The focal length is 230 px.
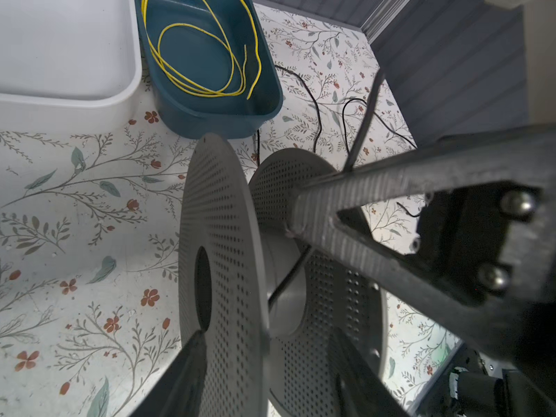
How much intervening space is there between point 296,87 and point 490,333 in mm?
448

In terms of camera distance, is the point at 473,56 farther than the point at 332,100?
Yes

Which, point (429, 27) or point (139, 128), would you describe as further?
point (429, 27)

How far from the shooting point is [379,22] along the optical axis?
67.3 centimetres

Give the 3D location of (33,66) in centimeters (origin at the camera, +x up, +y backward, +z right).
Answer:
(14.0, -23.4, -25.8)

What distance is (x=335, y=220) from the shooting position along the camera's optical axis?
8.1cm

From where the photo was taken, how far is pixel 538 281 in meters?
0.068

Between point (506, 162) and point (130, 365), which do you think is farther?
point (130, 365)

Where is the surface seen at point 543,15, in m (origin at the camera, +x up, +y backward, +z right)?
(0.059, -0.081, 0.087)

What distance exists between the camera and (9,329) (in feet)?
0.578

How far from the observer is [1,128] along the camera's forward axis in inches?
7.93

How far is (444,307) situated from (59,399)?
0.903ft

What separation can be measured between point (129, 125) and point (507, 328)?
33.8 cm

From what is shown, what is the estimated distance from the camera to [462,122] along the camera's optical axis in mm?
585

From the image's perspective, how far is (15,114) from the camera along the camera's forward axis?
181 mm

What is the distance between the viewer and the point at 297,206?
0.269ft

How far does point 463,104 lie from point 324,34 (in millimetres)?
365

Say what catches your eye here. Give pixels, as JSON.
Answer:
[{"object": "grey spool", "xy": [222, 223]}]
